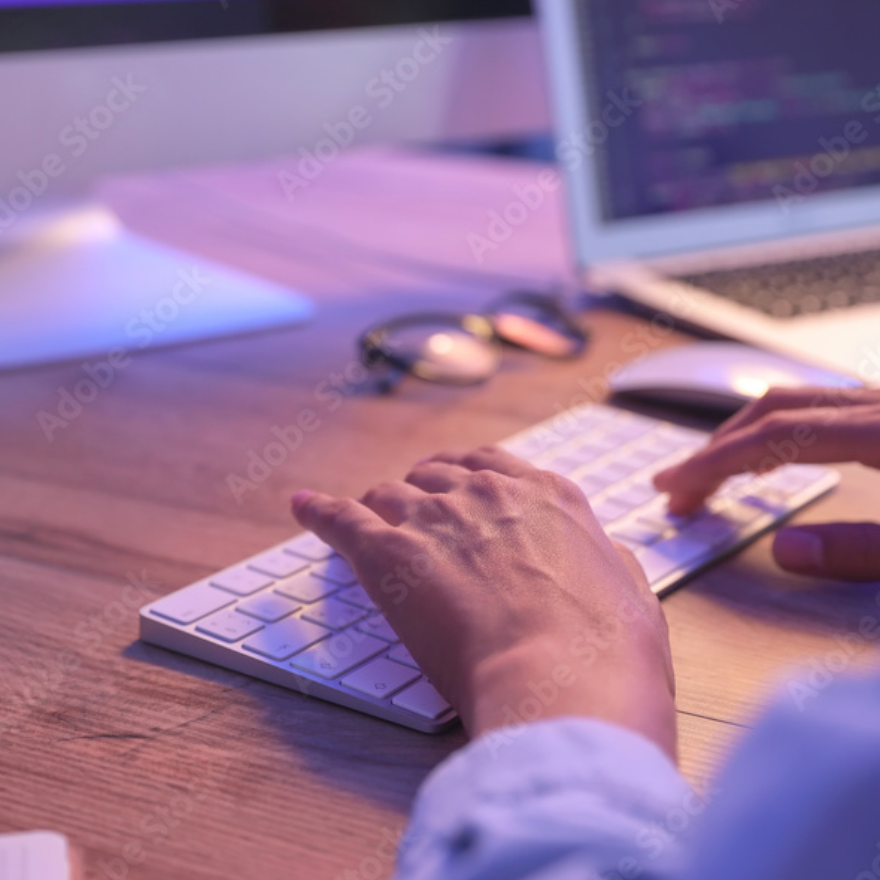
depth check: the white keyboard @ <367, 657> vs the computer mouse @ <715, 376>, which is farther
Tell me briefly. I'd go with the computer mouse.
